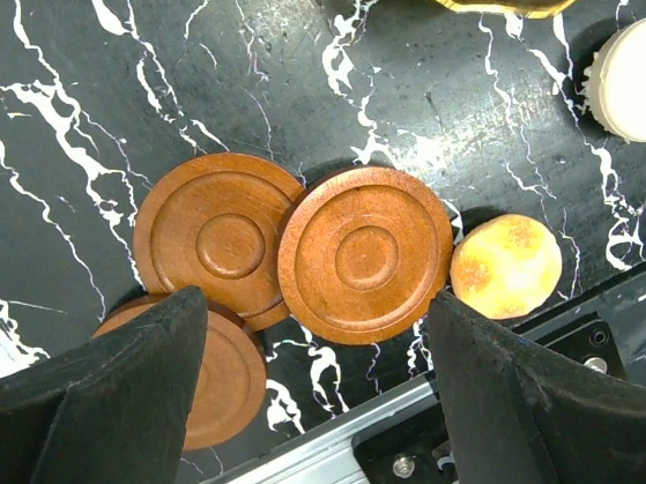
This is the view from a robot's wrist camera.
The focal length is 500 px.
From the lens, the point at (113, 470) is about 8.6 cm away.
In camera coordinates, the point at (127, 91) has a depth of 27.1 cm.
In this image, the depth of the point at (51, 138) is roughly 27.3 cm.
From where the picture was taken, the point at (436, 6) is about 27.9 cm away.
Between the point at (577, 426) and the point at (643, 175), the object deeper in the scene is the point at (643, 175).
